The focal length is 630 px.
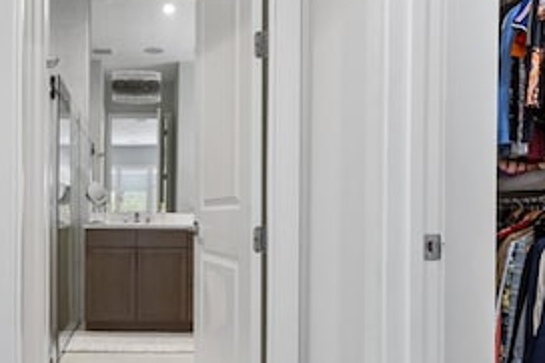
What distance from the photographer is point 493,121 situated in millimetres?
1635

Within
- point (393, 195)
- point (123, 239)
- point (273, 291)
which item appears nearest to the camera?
point (393, 195)

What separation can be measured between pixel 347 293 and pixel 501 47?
58.5 inches

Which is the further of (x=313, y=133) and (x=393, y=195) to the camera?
(x=313, y=133)

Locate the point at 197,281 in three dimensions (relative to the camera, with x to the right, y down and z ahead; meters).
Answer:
(-0.31, 0.41, 2.53)

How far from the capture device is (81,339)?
4244 mm

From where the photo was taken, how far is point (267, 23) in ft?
6.37

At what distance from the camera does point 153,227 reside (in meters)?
4.64

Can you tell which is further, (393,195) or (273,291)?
(273,291)

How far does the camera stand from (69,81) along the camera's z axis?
4.77 m

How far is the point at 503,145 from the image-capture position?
2531 mm

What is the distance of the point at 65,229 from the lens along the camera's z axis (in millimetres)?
4042

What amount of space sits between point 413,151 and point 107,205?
444 centimetres

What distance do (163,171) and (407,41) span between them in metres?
4.39

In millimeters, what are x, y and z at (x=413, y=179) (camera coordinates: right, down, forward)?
(251, 1, 1240)

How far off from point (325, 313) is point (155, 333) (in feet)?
10.6

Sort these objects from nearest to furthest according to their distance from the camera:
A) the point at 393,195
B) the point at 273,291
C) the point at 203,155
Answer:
1. the point at 393,195
2. the point at 273,291
3. the point at 203,155

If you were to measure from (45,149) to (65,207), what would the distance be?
1263 millimetres

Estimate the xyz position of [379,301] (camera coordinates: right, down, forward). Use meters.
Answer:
(0.20, 0.24, 1.27)

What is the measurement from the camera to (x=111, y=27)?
5.10m

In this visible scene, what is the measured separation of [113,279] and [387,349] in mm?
3674

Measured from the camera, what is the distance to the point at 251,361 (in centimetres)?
193

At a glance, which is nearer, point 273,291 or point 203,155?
point 273,291
